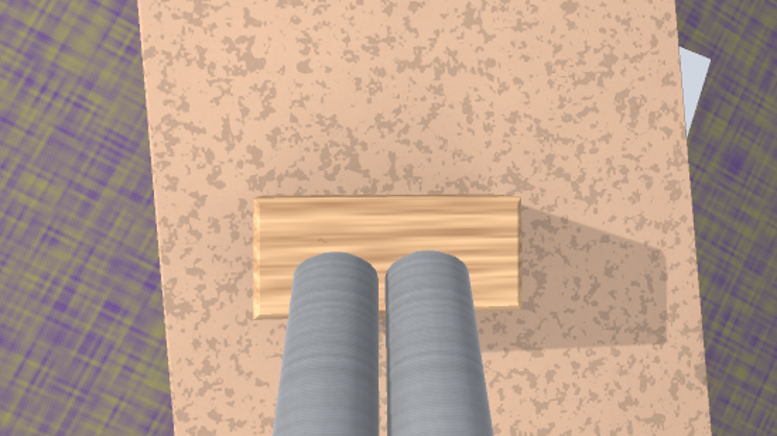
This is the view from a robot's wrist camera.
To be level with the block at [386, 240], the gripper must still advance 22 millimeters.
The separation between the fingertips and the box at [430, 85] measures 71 millimeters.
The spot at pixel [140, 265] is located 166 millimeters from the end effector's fingertips.
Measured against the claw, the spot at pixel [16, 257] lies left.
